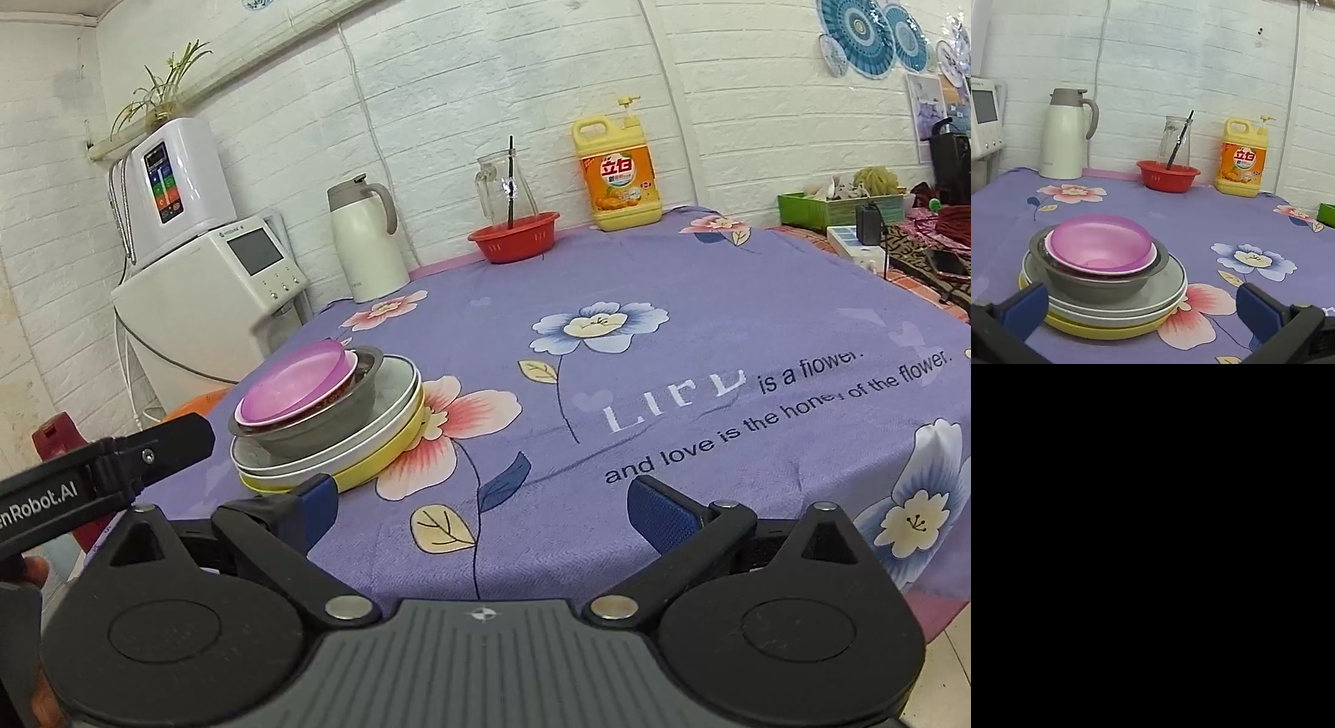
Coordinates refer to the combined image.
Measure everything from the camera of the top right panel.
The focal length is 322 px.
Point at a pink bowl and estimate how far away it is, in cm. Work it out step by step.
Pixel: (1101, 246)
Opposite edges: (1045, 245), (1153, 245)
Span in the image = 1153 − 1045 = 108 px
True span ≈ 10.9 cm
Distance = focal length × true span ÷ span in the image = 322 × 10.9 ÷ 108 = 32.5 cm
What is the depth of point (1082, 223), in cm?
34.6
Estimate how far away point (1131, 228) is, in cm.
34.9
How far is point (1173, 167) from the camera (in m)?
0.92
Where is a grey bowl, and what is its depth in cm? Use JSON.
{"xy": [1095, 281], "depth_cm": 26.8}
